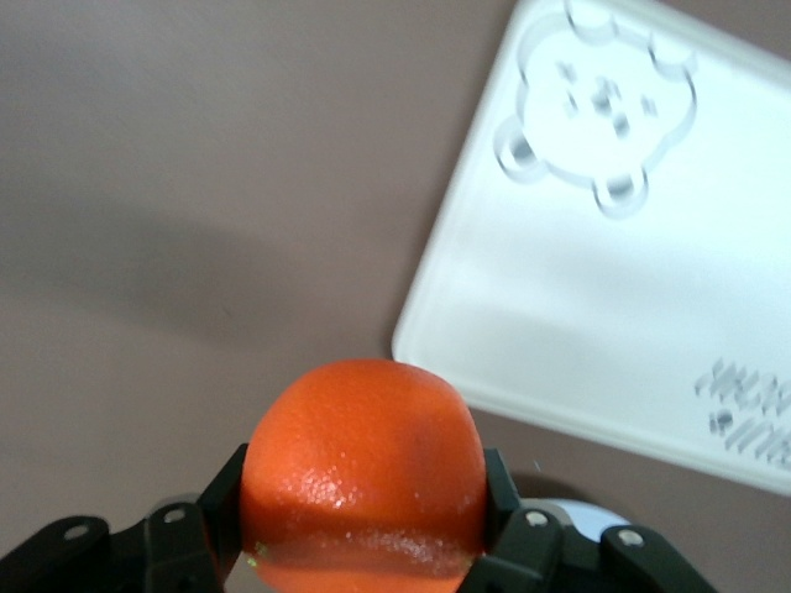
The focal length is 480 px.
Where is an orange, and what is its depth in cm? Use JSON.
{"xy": [363, 493], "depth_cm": 11.3}
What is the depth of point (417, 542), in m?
0.114
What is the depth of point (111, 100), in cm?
27.8
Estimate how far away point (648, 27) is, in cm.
27.9
